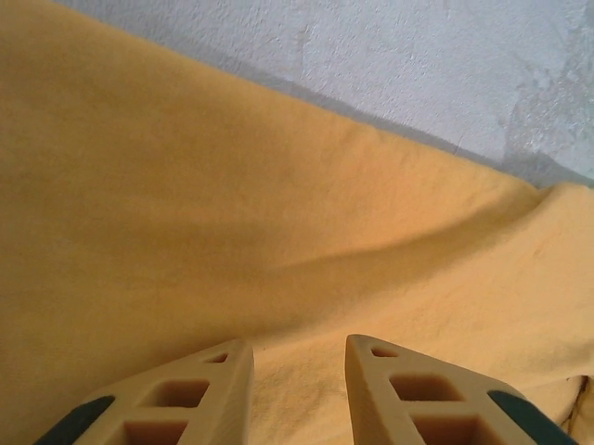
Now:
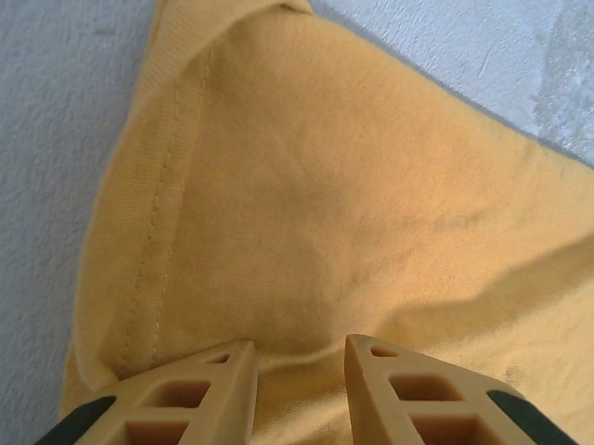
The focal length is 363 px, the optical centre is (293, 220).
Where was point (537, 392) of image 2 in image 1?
hidden
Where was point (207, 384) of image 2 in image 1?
on the gripper
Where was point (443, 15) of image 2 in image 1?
[426, 116]
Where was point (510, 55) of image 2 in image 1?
[479, 137]
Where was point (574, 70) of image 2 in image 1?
[530, 143]
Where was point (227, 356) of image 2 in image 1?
on the gripper
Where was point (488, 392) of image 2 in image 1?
on the gripper
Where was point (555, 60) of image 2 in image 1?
[515, 137]
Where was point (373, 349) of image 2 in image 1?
on the gripper
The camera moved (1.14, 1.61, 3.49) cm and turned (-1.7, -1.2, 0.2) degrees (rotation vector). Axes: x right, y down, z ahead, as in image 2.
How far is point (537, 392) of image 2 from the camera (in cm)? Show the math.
Same point in image 1: hidden, so can't triangulate
Depth ≈ 16.7 cm
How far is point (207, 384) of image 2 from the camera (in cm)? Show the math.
Same point in image 1: it moves with the camera, so can't triangulate
Depth ≈ 7.0 cm
